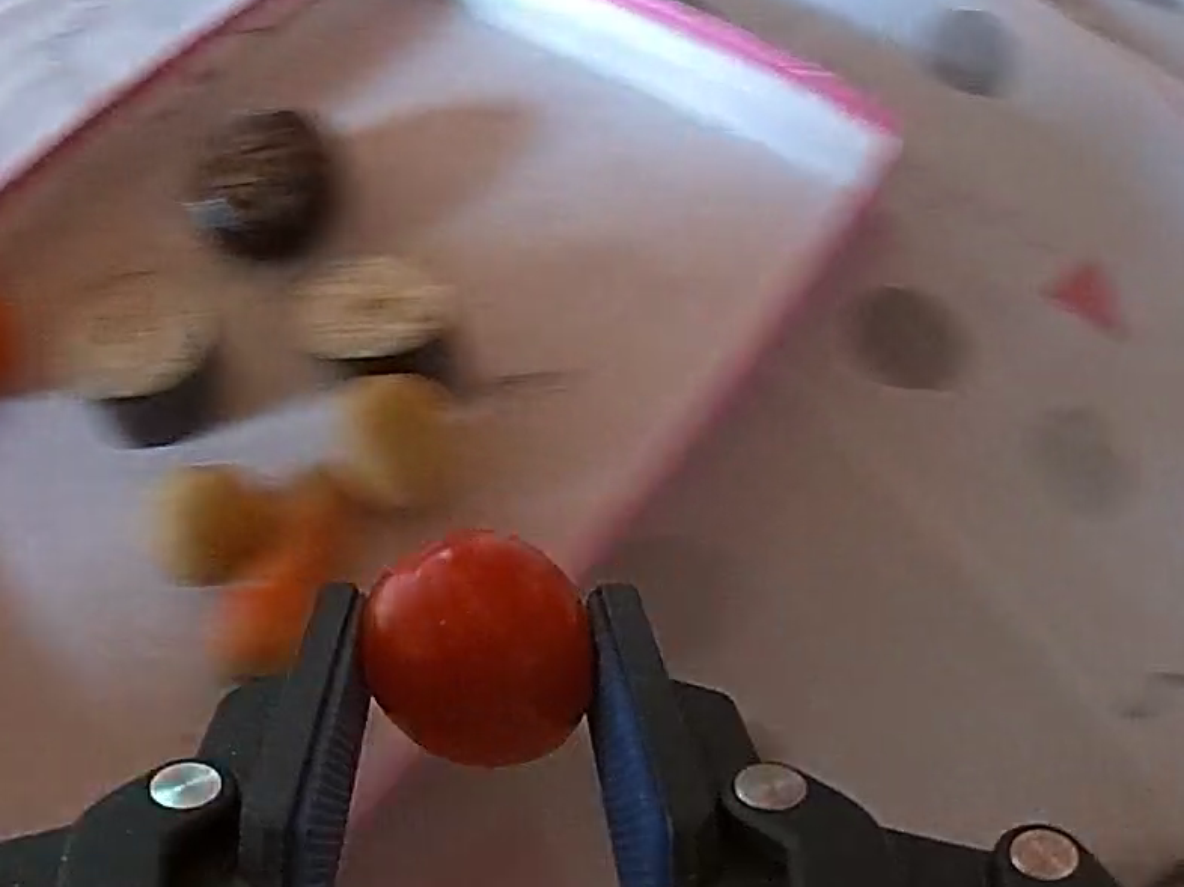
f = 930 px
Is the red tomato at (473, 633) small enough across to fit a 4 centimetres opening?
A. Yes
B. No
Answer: A.
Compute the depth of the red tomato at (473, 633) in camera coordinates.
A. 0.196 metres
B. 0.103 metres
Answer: B.
